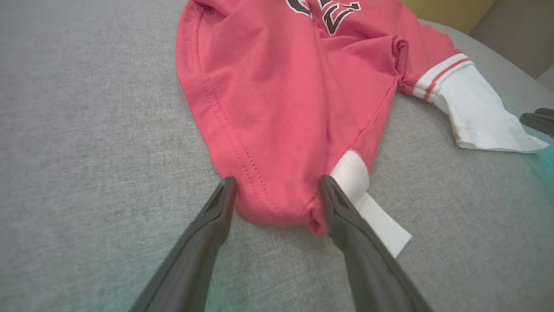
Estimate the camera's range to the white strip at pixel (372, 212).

11.8 cm

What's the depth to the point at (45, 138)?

10.3 cm

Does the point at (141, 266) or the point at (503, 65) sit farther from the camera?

the point at (503, 65)

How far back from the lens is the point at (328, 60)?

17.7 cm

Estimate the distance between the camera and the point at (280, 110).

12.6 cm

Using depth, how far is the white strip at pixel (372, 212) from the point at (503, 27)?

91.9 cm

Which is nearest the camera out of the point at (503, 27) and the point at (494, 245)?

the point at (494, 245)

